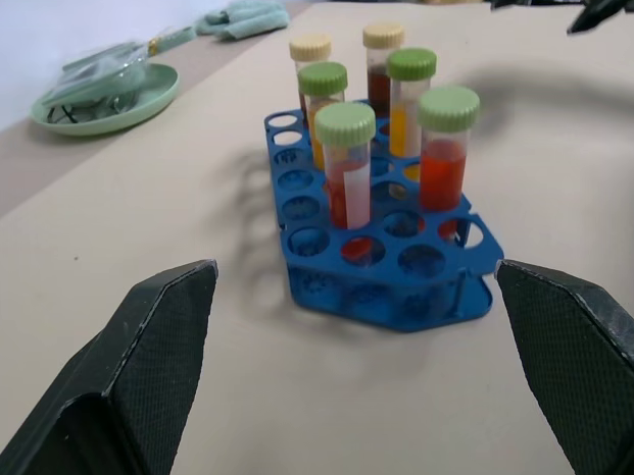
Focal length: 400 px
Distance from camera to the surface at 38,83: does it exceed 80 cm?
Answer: no
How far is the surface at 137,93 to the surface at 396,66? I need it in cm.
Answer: 38.8 cm
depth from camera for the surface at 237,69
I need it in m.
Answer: 0.608 m
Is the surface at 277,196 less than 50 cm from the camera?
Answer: yes
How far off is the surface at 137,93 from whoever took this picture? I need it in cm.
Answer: 52.0 cm
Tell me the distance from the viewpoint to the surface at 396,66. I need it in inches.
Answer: 10.6 in
